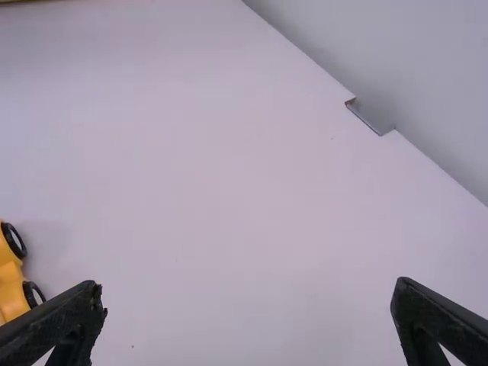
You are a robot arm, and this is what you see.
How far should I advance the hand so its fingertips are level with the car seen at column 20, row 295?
It's 5.5cm.
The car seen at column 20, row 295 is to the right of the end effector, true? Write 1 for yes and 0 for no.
0
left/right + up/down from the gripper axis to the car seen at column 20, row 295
It's 13.0cm left and 5.8cm down.
